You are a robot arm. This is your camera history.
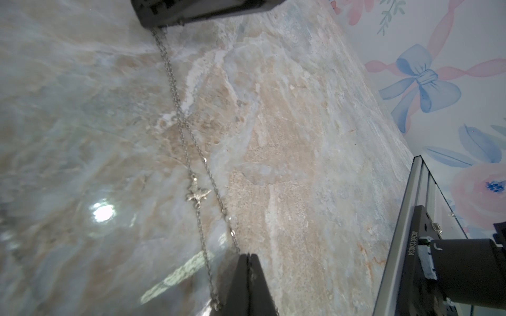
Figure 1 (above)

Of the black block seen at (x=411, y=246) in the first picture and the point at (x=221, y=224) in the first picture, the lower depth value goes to the point at (x=221, y=224) in the first picture.
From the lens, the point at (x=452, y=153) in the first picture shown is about 388 millimeters away.
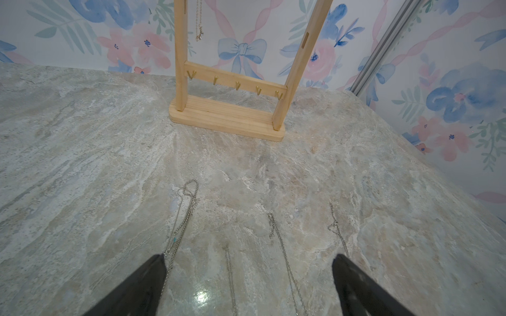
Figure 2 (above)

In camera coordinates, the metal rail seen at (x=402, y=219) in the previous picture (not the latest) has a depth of 246 millimeters.
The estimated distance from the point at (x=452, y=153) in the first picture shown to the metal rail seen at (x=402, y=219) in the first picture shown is 288 millimeters.
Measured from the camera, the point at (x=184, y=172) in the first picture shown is 98 millimeters away.
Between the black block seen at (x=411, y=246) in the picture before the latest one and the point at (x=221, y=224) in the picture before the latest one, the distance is 259 millimeters.
